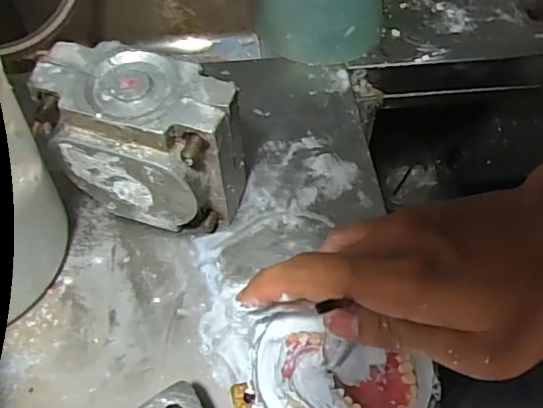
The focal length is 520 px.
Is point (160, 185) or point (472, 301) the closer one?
point (472, 301)

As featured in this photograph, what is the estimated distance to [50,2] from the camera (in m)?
0.782

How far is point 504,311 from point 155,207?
0.235 m

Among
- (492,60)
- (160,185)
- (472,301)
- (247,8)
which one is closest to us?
(472,301)

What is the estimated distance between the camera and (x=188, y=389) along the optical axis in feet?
0.961

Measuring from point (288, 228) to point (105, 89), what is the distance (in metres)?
0.163

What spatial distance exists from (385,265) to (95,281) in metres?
0.230

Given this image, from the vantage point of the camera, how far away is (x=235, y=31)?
0.919 m

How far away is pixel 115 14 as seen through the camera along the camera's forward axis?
852 mm

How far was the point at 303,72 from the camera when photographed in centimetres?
48.5

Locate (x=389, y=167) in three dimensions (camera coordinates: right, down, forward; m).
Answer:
(0.249, -0.078, 1.094)

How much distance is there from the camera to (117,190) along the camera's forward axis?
1.183 feet

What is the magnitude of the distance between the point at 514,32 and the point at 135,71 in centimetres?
39.1

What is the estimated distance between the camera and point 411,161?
110.5 centimetres

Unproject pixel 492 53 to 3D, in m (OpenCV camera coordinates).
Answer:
(0.214, -0.146, 0.503)

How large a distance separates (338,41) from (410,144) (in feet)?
2.192

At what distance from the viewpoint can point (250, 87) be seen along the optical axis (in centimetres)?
46.9

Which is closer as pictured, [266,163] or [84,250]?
[84,250]

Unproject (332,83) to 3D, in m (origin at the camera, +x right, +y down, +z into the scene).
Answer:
(0.056, -0.110, 0.474)

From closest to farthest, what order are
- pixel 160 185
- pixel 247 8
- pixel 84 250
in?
pixel 160 185 < pixel 84 250 < pixel 247 8

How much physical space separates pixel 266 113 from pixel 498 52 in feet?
0.787

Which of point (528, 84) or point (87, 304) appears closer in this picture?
point (87, 304)

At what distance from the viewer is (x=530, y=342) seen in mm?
213
